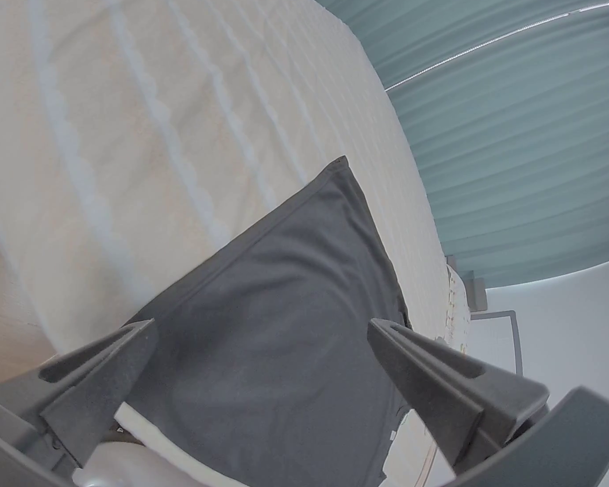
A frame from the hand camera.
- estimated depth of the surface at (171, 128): 150 mm
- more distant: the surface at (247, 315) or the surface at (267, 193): The surface at (267, 193)
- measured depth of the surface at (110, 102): 109 mm
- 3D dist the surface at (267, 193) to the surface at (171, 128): 114 mm
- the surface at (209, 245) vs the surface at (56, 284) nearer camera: The surface at (56, 284)
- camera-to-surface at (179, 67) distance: 156 mm
